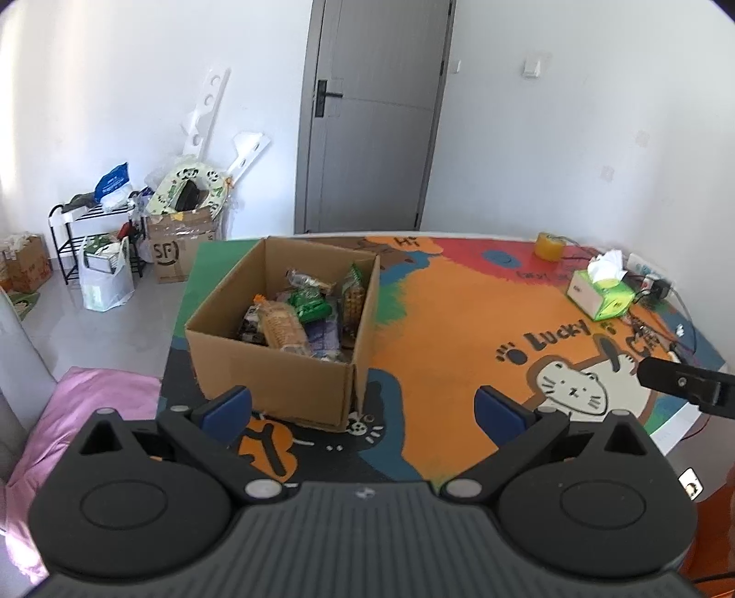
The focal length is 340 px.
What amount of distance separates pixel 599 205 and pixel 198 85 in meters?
1.996

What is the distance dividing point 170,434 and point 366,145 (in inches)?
83.81

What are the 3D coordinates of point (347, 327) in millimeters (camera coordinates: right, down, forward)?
(-21, 24, 413)

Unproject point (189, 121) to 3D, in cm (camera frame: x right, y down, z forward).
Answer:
(-95.0, -100.3, 147.5)

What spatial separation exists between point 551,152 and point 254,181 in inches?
62.48

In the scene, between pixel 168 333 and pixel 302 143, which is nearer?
pixel 168 333

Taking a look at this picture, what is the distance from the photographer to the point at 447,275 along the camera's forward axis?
62.3 centimetres

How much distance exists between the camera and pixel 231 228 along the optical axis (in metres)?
1.988

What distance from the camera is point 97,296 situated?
1.408m

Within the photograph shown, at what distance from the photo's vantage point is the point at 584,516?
4.4 centimetres

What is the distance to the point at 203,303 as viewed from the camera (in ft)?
0.979

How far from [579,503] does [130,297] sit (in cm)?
204.1

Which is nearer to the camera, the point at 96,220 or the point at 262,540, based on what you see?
the point at 262,540

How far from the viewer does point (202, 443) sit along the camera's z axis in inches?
2.87

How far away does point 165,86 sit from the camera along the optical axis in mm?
1360

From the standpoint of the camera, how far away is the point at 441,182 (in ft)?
6.591

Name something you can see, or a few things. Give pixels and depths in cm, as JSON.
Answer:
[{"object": "pink cushion", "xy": [78, 414], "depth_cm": 51.8}, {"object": "colourful table mat", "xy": [460, 322], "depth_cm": 50.2}, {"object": "open cardboard box", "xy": [271, 368], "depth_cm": 27.1}]

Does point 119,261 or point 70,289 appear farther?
point 70,289
